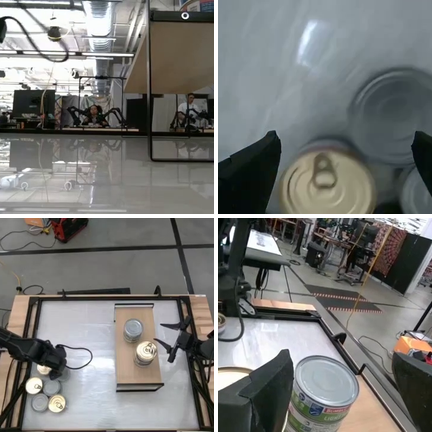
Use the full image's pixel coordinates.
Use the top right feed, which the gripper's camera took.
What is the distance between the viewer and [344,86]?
19.0 cm

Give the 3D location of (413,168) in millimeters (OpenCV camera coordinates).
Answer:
(78, 54, 167)

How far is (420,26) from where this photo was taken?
173 mm

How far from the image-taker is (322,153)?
0.162 meters

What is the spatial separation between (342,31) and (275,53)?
0.068 m

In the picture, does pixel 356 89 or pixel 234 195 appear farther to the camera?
pixel 356 89

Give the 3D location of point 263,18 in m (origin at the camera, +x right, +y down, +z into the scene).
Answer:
(-0.059, -0.085, 0.186)

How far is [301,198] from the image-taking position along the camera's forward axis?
0.169m

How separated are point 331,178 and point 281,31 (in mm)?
144

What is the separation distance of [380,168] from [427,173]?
0.269ft

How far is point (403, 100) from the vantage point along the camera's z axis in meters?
0.159

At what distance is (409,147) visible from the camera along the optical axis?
162 millimetres

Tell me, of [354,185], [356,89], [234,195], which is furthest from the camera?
[356,89]

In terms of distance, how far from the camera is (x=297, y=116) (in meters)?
0.202

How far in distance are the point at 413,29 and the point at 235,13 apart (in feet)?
0.557

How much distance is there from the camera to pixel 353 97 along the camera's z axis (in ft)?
0.629

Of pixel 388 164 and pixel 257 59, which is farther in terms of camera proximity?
pixel 257 59
